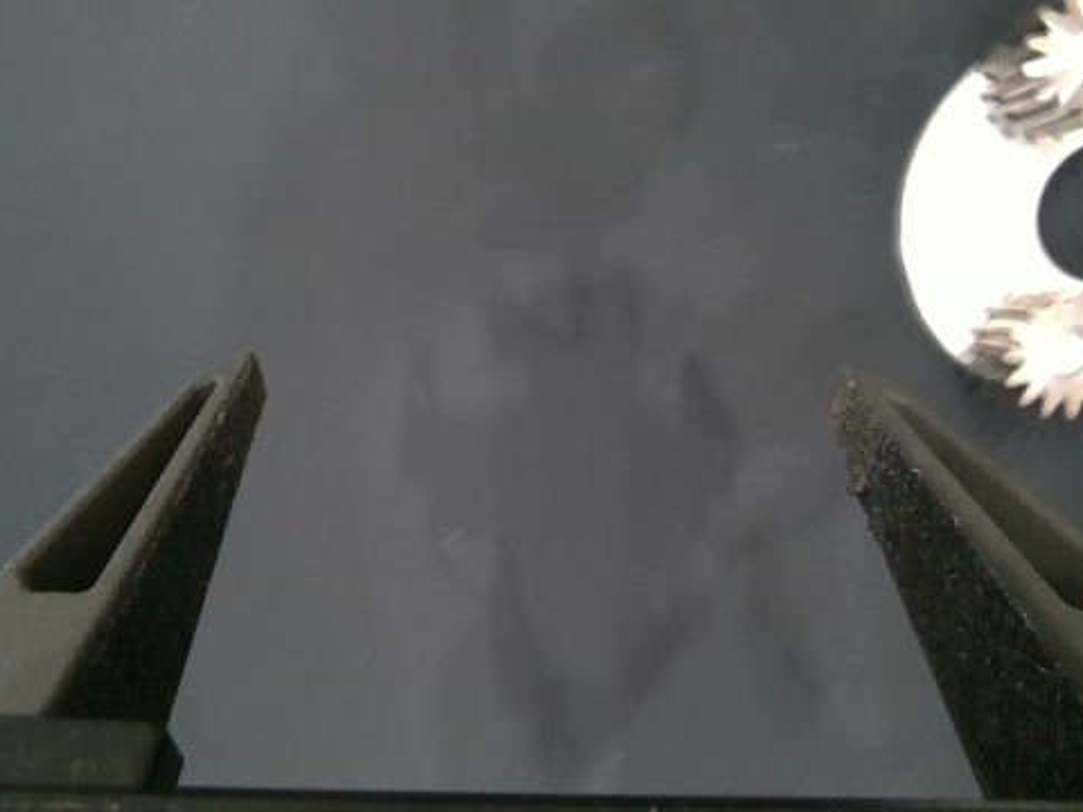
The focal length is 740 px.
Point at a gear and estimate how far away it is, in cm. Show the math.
Location: (1050, 334)
Edge pixels: (1021, 405), (1077, 294)
Span in the image = sqrt((1077 - 1021)^2 + (405 - 294)^2) = 124 px
True span ≈ 4.5 cm
Distance = focal length * true span / span in the image = 740 * 4.5 / 124 = 26.9 cm
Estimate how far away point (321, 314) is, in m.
0.297
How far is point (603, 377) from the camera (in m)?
0.291
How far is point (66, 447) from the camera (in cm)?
31.5
